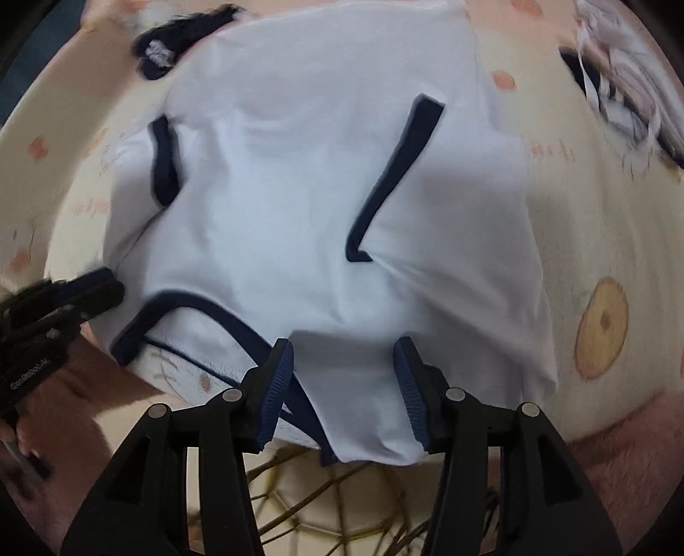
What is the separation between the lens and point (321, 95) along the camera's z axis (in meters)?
0.15

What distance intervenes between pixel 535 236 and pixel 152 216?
0.24 metres

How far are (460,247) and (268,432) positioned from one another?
0.11 metres

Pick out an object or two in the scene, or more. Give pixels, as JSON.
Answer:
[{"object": "dark garment", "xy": [179, 38]}]

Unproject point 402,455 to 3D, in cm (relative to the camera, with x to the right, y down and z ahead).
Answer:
(3.0, 8.4, 10.9)

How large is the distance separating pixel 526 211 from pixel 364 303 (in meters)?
0.10

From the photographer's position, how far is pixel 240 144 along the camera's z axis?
5.81 inches

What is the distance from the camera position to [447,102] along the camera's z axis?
127 millimetres

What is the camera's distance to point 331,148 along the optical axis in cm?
13.2

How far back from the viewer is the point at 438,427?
0.07m

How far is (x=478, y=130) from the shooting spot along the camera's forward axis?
12.0 cm

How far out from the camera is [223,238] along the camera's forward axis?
0.451ft

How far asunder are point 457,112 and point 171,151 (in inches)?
8.43

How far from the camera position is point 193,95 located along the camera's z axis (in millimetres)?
193

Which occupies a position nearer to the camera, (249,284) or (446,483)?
(446,483)

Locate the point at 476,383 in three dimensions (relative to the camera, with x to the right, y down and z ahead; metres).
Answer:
(0.063, 0.045, 0.104)

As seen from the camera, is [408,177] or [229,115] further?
[229,115]
